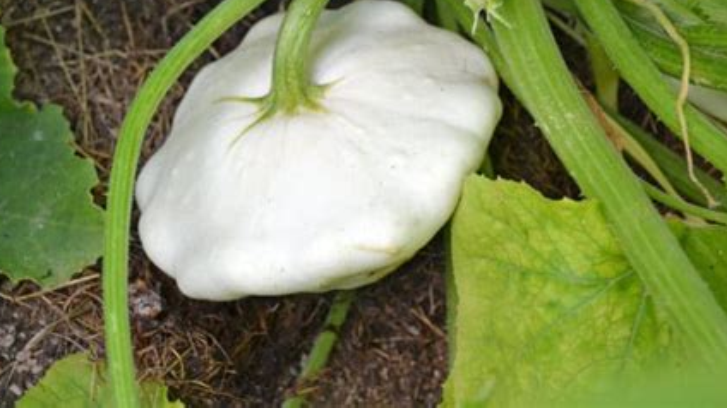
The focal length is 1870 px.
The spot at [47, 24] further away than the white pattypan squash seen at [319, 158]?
yes
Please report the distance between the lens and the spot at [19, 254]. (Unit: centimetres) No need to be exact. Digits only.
82
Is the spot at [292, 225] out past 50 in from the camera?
no
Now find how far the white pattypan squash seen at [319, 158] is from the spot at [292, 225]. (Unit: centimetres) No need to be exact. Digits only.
3
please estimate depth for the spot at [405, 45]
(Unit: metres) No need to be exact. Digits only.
0.79
